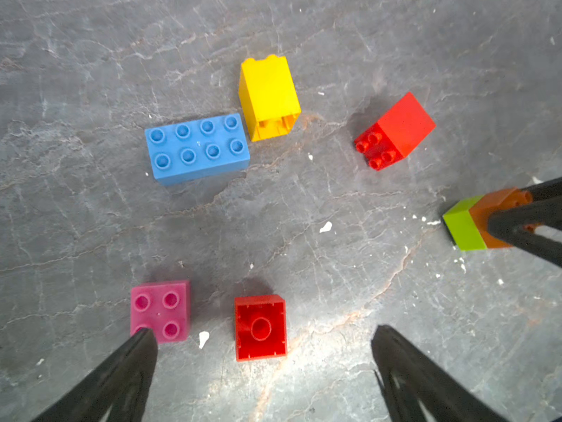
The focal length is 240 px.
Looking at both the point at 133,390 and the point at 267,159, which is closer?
the point at 133,390

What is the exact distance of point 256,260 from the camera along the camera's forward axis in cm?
17.3

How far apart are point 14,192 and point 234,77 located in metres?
0.168

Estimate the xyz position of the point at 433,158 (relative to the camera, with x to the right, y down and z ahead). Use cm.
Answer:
(13.5, -4.4, 22.1)

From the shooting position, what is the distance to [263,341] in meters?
0.148

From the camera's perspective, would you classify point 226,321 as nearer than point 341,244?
Yes

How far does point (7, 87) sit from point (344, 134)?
0.804ft

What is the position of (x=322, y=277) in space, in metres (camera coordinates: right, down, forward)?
(0.031, 0.048, 0.183)

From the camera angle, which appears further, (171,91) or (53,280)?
(171,91)

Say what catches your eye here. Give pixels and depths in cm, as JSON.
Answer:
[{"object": "blue brick", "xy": [198, 148], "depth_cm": 15.4}, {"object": "pink brick", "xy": [160, 310], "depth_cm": 13.6}, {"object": "red brick", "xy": [260, 327], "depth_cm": 14.9}, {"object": "toppled yellow brick", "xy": [269, 97], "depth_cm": 15.7}]

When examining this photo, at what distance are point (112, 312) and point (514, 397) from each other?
32.1 cm

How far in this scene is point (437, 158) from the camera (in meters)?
0.222

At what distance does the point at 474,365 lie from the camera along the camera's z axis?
0.673 feet

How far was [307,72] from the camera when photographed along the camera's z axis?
20.2 cm

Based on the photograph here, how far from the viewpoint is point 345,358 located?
18.0 centimetres

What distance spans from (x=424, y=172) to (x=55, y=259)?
11.31 inches

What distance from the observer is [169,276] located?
15.7cm

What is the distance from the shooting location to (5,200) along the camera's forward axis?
0.452 ft
